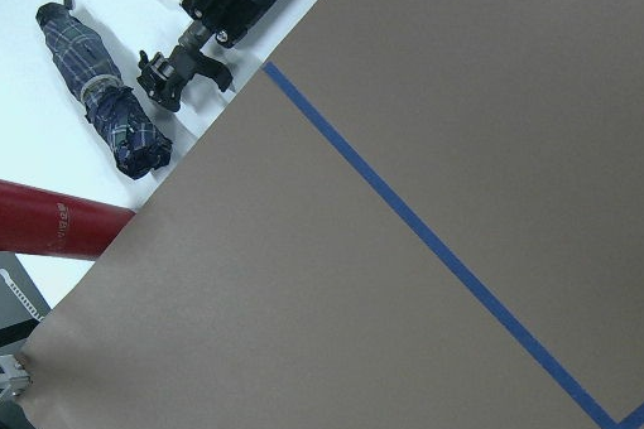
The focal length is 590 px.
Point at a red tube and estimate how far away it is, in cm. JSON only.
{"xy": [0, 216], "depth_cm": 49.0}
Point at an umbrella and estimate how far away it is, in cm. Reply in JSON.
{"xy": [140, 149], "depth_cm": 60.4}
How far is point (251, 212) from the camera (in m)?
0.498
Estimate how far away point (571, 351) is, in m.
0.408
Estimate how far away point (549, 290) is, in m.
0.415
